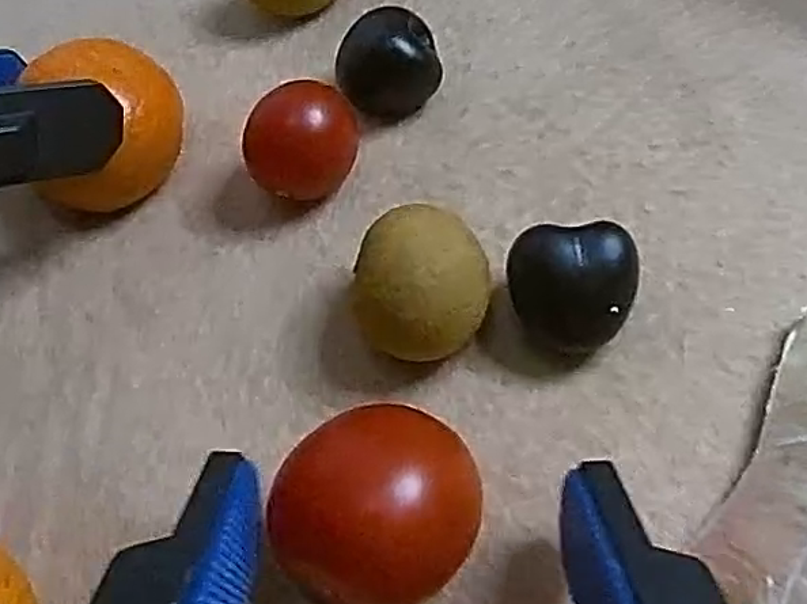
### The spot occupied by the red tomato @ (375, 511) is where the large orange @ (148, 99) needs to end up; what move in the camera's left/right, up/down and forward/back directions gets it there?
right by 5.1 cm / down by 7.1 cm / back by 6.1 cm

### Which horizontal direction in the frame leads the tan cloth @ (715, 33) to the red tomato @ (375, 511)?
left

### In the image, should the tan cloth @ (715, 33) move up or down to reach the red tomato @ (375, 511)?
down

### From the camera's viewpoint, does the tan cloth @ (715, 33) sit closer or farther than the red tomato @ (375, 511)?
farther

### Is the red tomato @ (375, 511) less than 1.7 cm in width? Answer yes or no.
no

